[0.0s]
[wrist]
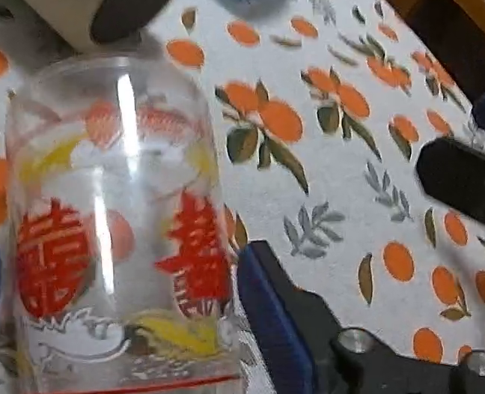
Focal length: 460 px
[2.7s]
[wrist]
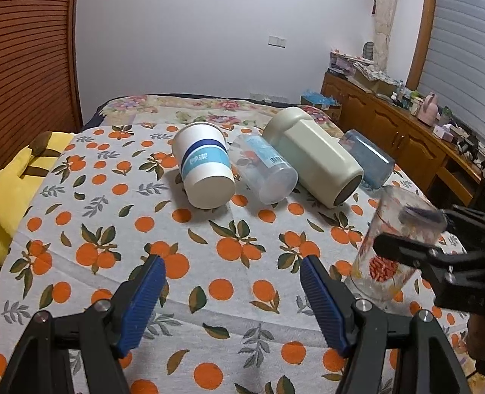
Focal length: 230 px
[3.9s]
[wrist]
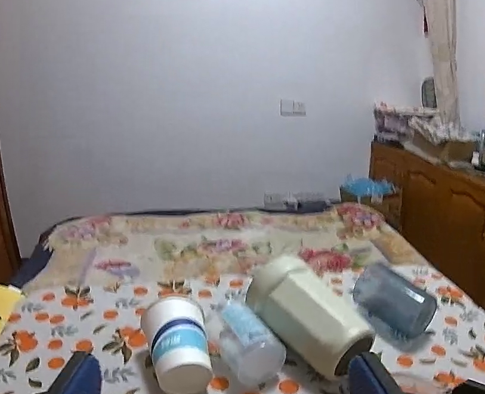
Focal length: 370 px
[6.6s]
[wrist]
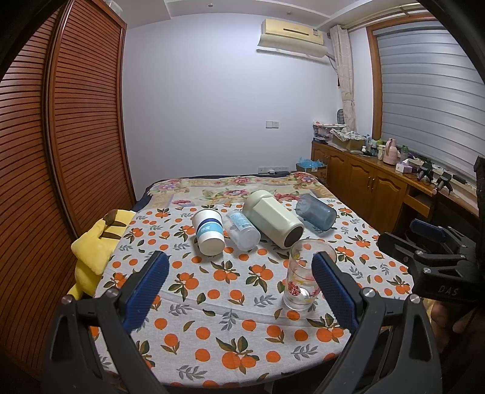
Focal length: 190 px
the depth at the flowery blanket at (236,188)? 1387 millimetres
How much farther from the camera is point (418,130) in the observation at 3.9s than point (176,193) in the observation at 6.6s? 624 millimetres
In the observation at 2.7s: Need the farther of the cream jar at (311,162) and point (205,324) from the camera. the cream jar at (311,162)
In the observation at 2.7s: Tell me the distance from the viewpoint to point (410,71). 1428 millimetres
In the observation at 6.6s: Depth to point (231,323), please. 229 millimetres
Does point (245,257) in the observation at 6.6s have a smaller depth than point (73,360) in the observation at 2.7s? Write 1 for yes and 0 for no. 0
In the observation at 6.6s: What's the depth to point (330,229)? 447 millimetres
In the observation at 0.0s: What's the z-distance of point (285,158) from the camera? 216 millimetres
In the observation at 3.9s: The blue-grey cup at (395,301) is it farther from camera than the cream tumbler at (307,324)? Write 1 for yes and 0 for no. 1
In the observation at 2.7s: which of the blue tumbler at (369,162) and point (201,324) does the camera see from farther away the blue tumbler at (369,162)
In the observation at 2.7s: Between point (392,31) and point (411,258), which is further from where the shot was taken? point (392,31)
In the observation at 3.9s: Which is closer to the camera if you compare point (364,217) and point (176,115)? point (364,217)
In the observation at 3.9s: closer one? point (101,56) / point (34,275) point (34,275)
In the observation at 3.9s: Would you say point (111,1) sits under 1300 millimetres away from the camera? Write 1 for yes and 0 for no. 0
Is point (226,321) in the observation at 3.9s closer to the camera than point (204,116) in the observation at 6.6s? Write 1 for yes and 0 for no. 1
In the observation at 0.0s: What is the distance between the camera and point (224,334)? 101 millimetres
